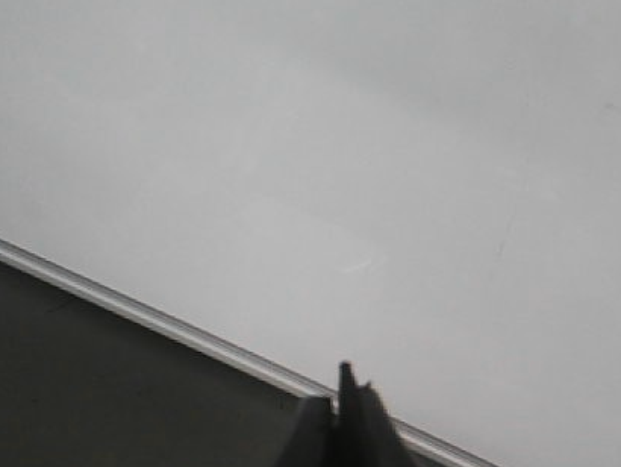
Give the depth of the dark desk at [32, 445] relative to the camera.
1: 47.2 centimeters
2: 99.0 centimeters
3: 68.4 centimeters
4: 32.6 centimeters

2

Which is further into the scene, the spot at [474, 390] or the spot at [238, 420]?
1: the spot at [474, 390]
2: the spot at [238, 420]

2

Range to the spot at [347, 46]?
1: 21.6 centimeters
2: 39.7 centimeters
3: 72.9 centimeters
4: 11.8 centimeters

2

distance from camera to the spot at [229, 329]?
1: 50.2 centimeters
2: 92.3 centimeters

1

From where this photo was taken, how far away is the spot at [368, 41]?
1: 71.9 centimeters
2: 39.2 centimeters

2

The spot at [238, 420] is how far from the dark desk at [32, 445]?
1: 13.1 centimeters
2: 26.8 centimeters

2

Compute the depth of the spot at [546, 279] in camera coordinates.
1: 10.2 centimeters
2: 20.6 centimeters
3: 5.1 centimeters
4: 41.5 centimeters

4

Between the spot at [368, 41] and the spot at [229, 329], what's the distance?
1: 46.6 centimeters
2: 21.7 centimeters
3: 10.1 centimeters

2

